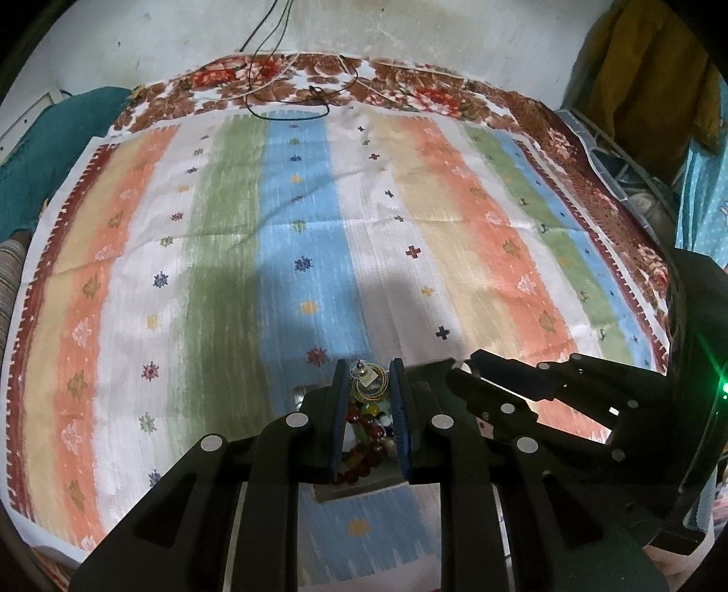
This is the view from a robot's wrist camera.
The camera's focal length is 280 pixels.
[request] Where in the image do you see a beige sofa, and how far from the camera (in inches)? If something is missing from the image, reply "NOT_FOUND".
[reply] NOT_FOUND
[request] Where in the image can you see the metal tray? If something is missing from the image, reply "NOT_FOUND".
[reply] column 359, row 491
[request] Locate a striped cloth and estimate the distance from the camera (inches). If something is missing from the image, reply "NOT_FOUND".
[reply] column 318, row 218, 14 inches
